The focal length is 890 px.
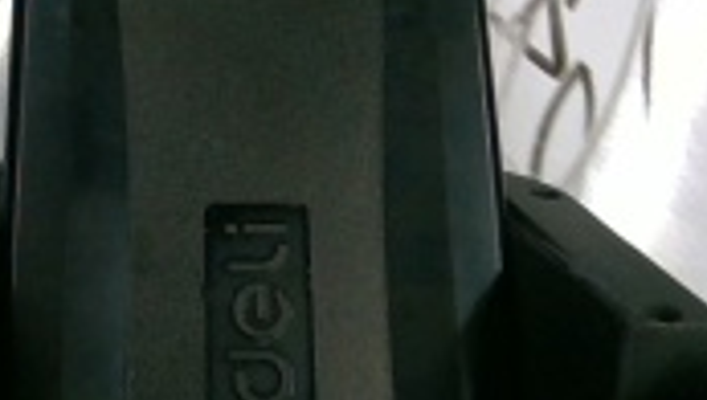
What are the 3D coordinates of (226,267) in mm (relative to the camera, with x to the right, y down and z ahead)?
(-11, 6, 77)

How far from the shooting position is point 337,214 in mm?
81

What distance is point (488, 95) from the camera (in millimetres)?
87

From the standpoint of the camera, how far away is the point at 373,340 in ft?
0.260

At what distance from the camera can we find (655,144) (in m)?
0.129

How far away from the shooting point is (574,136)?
0.417 feet

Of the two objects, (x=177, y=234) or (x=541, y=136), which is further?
(x=541, y=136)

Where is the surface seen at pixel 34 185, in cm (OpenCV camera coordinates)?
(-2.8, -0.1, 7.6)

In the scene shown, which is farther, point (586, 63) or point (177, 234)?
point (586, 63)

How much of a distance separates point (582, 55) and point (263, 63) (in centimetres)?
6.2

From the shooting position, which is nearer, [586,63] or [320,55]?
[320,55]

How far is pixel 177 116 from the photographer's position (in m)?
0.079

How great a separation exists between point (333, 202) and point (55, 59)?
0.094 ft

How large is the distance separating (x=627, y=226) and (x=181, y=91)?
0.069 meters

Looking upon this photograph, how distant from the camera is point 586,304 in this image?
0.074 meters

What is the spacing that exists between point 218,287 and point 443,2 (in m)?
0.035

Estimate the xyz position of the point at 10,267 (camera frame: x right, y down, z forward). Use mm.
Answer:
(-30, 6, 74)

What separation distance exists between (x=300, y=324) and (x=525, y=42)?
0.218 ft

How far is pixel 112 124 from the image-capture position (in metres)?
0.078

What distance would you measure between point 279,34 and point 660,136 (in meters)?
0.066

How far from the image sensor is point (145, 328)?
75 mm
